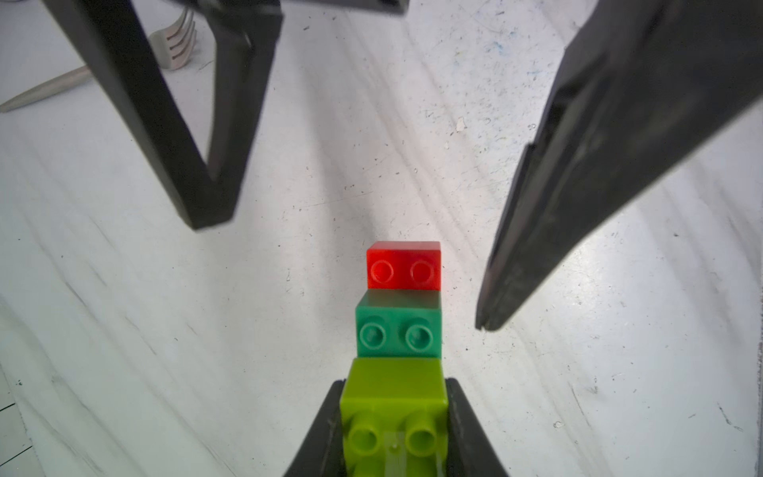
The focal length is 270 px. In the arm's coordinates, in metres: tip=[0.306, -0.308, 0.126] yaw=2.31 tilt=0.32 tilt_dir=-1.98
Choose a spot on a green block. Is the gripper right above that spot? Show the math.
Green block: pixel (398, 334)
Spot straight below the gripper: (395, 391)
Gap right in the picture ≈ 0.002 m
Gap up in the picture ≈ 0.024 m
Picture right, in the arm's axes = (cos(yaw), sin(yaw)) = (cos(2.31), sin(2.31)) = (-0.674, 0.739)
Picture up, in the arm's axes = (-sin(yaw), cos(yaw)) = (-0.739, -0.674)
Move = gap right × picture right + gap up × picture up = 0.002 × (-0.674, 0.739) + 0.024 × (-0.739, -0.674) = (-0.019, -0.015) m
New position = tip + move = (0.306, -0.308) + (-0.019, -0.015) = (0.287, -0.323) m
Length of the move = √((-0.019)² + (-0.015)²) = 0.024 m
Lined up (within 0.02 m)? 0.024 ≥ 0.02, so no
